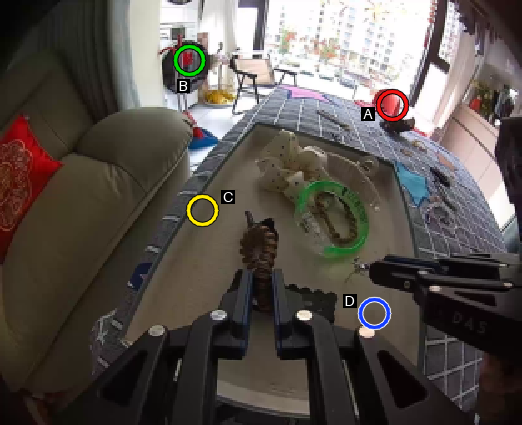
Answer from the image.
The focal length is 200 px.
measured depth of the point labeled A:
132.5 cm
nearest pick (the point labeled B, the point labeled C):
the point labeled C
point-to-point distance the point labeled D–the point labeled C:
18.0 cm
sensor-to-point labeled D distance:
14.6 cm
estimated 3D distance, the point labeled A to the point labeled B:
179.2 cm
